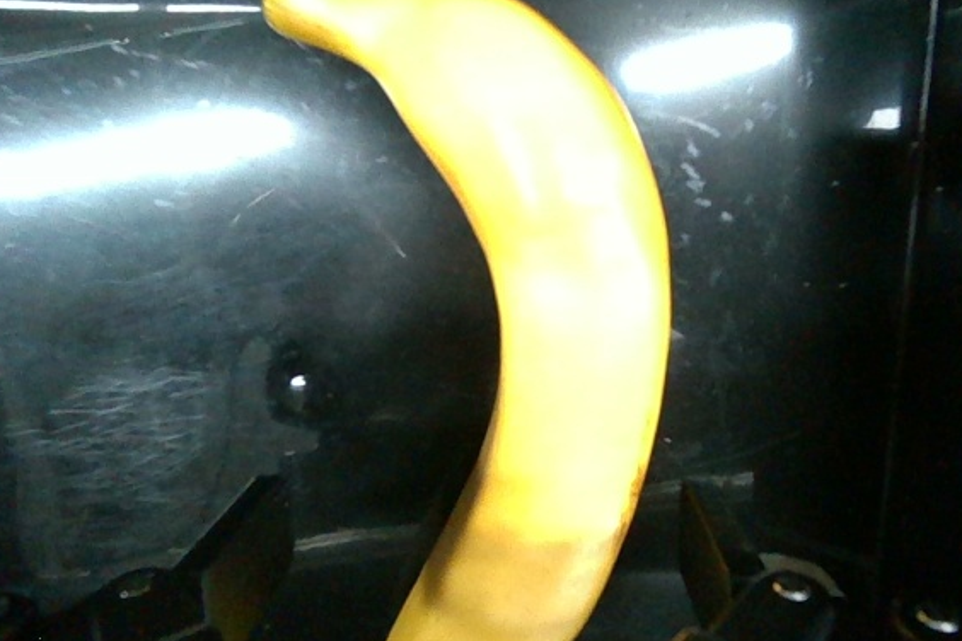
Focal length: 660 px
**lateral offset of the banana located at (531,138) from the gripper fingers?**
Probably 11mm to the right.

